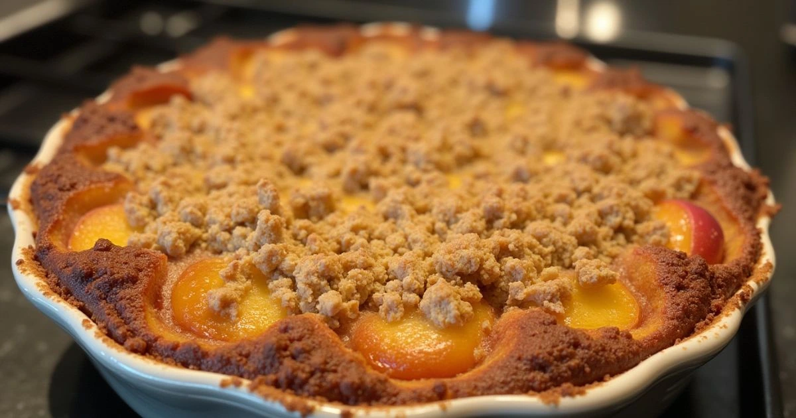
### Quick question, how long is the baked dessert in cm? Just the number.
25.1

### I need to know which is nearer the camera, the peach slice at column 420, row 344 or the baked dessert.
peach slice

